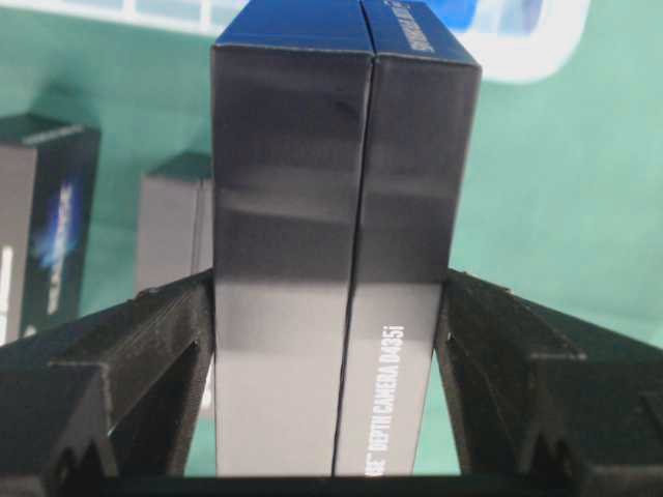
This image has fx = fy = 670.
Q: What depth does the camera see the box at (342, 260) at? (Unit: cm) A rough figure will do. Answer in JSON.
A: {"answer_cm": 13}
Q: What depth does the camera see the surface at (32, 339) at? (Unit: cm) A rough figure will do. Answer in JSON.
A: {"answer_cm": 10}
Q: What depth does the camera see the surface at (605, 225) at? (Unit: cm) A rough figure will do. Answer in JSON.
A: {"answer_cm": 45}
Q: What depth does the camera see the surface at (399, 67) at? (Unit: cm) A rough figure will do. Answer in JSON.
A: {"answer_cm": 11}
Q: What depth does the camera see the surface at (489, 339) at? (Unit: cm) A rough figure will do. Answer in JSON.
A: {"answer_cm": 11}
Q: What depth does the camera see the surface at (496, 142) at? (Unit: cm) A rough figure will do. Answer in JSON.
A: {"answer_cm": 43}
